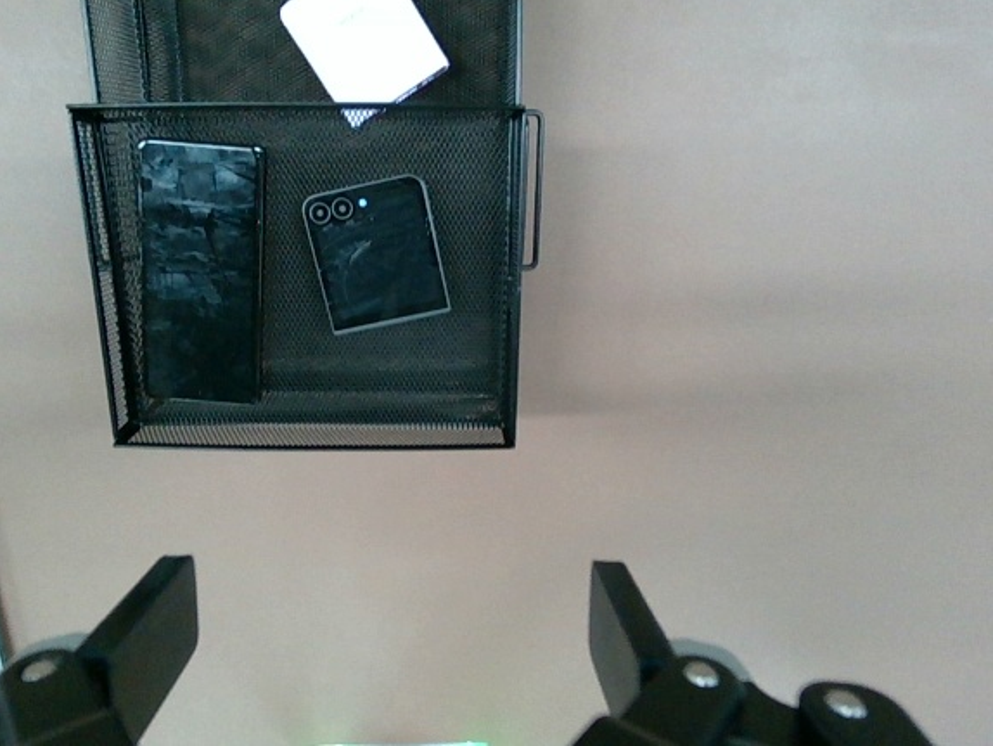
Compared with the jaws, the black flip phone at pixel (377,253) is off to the left.
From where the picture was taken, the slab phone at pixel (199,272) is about 15.6 in away.
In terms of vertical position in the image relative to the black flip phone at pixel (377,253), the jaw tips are further down.
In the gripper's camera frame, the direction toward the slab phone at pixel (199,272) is up.
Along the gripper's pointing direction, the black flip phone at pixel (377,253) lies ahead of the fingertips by 9.3 in.
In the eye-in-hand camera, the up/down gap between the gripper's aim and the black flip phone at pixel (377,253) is 3.1 in up.
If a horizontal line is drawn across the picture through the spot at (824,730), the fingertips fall above it.
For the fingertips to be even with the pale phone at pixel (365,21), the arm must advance 13.7 in.
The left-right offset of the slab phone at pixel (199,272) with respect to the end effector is 5.2 in left.
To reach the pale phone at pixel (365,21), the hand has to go left.
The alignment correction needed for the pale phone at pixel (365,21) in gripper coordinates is 1.7 in left and 9.7 in up.
